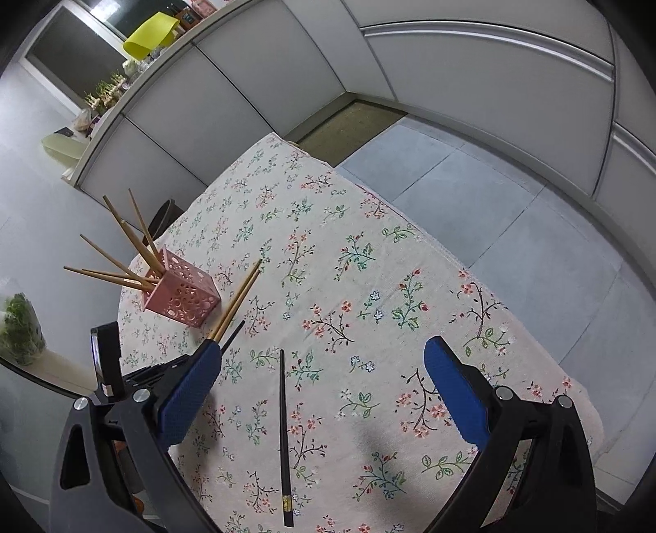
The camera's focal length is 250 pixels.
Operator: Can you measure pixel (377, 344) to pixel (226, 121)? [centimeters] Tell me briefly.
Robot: The distance of pixel (377, 344) from pixel (226, 121) is about 108.5 cm.
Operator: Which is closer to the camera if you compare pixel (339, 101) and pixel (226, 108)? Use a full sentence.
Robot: Of pixel (339, 101) and pixel (226, 108), the camera is closer to pixel (226, 108).
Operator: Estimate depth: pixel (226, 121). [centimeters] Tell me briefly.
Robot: By my estimate, pixel (226, 121) is 88.9 cm from the camera.
